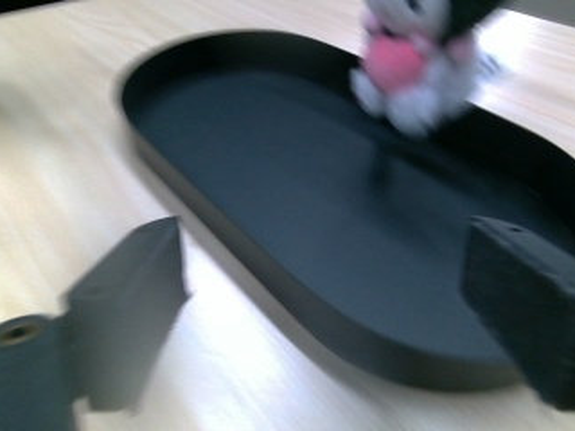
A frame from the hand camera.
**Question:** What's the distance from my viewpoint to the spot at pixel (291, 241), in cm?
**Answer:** 19.1 centimeters

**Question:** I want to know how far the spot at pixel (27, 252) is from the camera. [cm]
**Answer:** 18.7 centimeters

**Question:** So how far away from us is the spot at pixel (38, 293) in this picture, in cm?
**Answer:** 17.1 centimeters

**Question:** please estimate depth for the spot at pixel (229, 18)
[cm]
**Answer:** 39.2 centimeters

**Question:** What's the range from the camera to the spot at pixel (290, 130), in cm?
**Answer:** 25.7 centimeters

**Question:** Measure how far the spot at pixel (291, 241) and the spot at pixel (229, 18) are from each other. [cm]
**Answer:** 29.7 centimeters

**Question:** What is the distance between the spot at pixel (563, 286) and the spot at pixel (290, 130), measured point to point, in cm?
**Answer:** 20.9 centimeters

